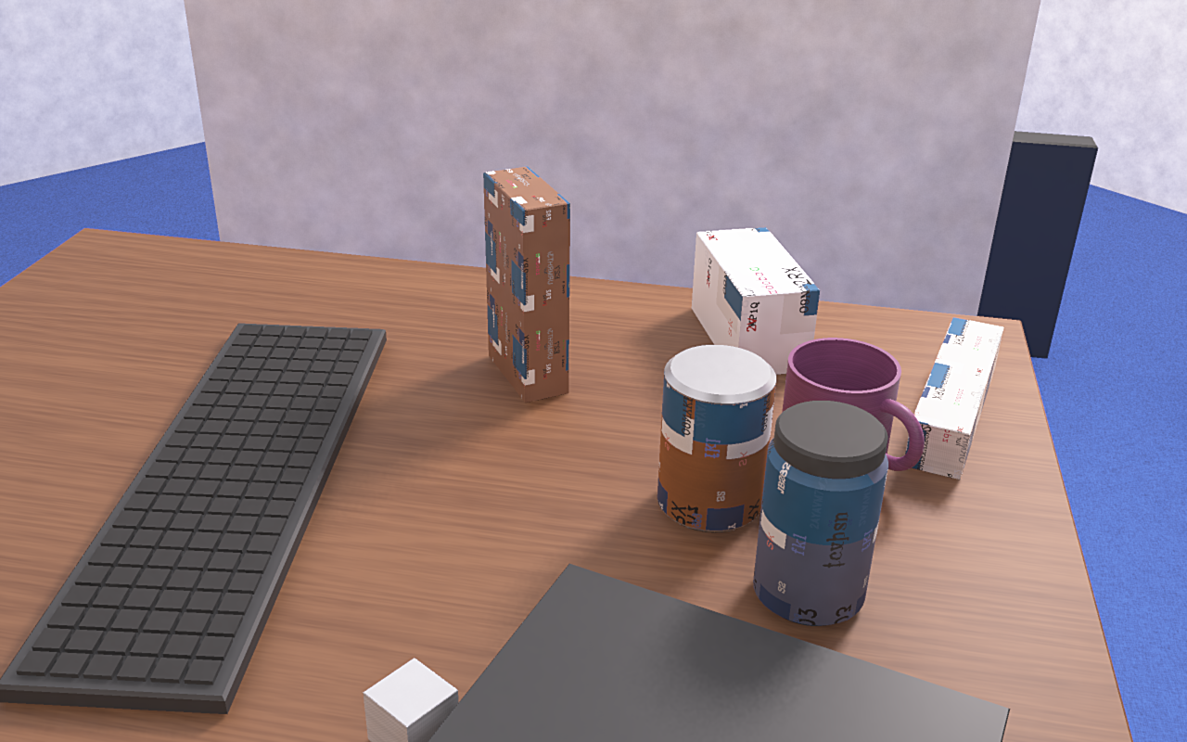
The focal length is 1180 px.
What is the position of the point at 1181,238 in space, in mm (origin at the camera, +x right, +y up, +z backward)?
(1738, 390, -3496)

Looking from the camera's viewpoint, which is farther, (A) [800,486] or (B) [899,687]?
(A) [800,486]

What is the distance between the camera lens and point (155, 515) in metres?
0.785

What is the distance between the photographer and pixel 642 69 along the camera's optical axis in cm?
133.6

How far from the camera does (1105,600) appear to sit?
2.090m

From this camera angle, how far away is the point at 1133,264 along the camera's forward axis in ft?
10.923

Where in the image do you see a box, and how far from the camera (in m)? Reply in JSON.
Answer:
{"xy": [753, 294], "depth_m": 0.952}

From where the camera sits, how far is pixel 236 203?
1521 millimetres

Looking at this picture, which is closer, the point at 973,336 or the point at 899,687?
the point at 899,687

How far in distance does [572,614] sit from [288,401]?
34.5 centimetres

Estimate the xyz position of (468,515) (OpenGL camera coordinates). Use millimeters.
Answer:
(-86, -100, -819)

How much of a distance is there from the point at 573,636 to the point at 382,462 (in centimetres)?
27.0

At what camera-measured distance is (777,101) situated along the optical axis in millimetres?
1326

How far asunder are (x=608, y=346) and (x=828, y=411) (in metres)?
0.353

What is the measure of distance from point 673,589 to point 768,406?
133mm

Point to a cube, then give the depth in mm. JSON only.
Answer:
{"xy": [408, 705], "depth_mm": 619}

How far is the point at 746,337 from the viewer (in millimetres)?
969

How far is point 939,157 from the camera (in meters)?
1.322
